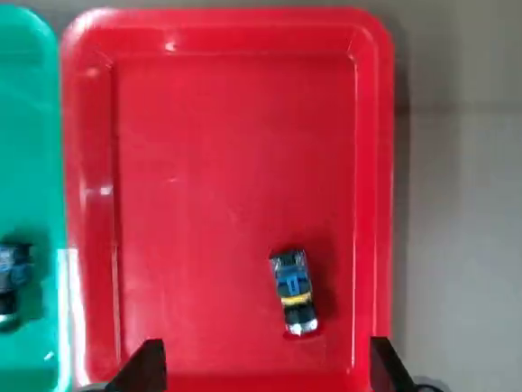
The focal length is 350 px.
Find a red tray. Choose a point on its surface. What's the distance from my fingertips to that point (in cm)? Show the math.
Where the fingertips would meet: pixel (270, 341), depth ≈ 15.6 cm
Red tray: pixel (239, 208), depth ≈ 30.8 cm
Forward = object depth - fingertip depth = 30.8 - 15.6 = 15.2 cm
Right of the fingertips ≈ -3.6 cm
Down from the fingertips ≈ -6.4 cm
Straight-line distance = sqrt(forward^2 + right^2 + down^2) = sqrt(15.2^2 + (-3.6)^2 + (-6.4)^2) = 16.9 cm
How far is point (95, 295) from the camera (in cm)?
29.4
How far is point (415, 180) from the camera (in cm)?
31.0
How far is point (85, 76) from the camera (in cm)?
28.2
